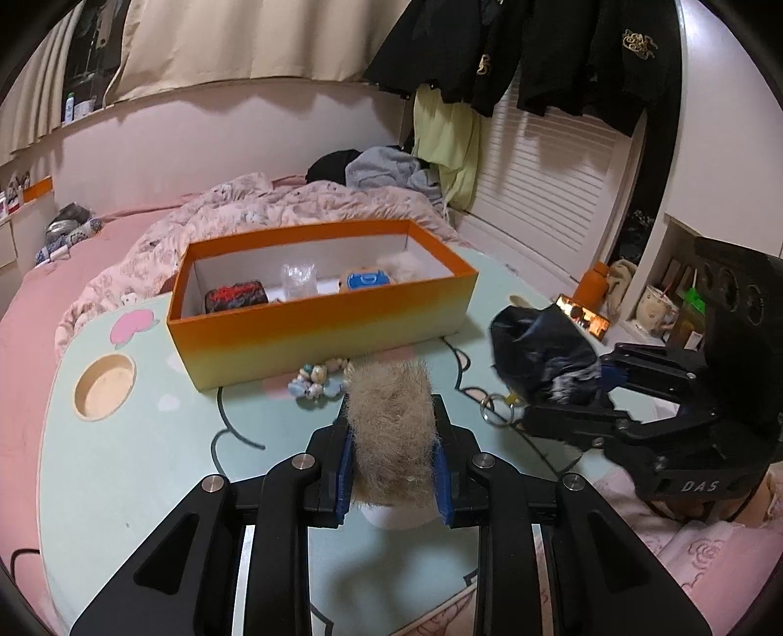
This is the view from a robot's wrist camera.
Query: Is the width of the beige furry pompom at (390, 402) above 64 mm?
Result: No
